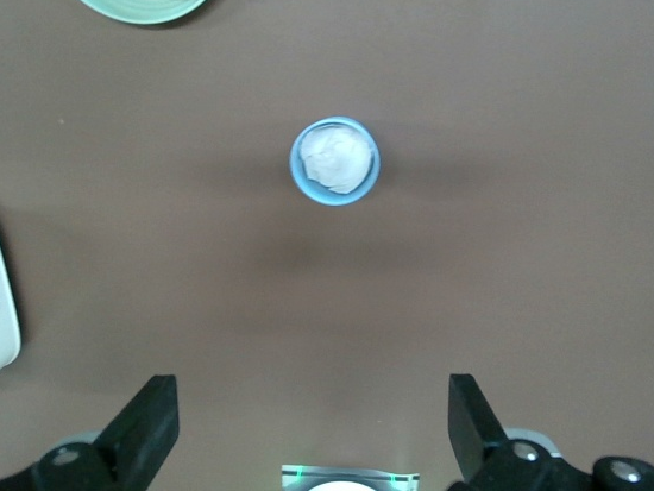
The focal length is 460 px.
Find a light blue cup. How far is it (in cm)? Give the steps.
Pixel: (312, 188)
Opposite edges: (295, 182), (375, 142)
Size in pixels = √((375 - 295)² + (182 - 142)²) = 89 px
Actual size ≈ 8.5 cm
Depth = focal length × actual size / size in pixels = 460 × 8.5 / 89 = 43.9 cm
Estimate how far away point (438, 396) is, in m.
0.602
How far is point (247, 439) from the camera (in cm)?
63.8
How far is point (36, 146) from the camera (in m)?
0.525
